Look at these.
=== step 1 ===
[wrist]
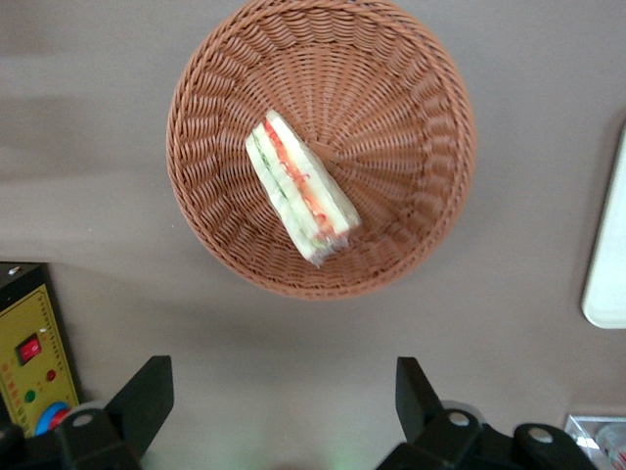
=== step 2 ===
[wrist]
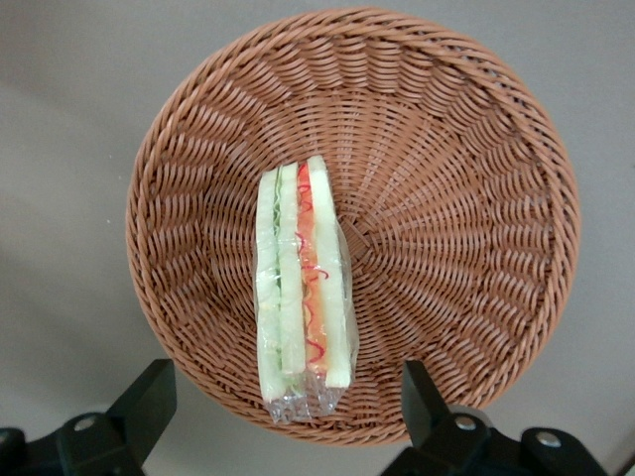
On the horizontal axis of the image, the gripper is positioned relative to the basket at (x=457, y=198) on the left.
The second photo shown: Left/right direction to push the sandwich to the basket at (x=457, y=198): right.
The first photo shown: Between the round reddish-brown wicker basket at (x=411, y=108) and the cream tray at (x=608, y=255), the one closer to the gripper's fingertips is the round reddish-brown wicker basket.
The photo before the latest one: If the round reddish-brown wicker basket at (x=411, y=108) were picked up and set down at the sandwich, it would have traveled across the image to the left.
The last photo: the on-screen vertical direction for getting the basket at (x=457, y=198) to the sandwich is down
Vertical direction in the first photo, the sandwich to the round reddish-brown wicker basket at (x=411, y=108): up.
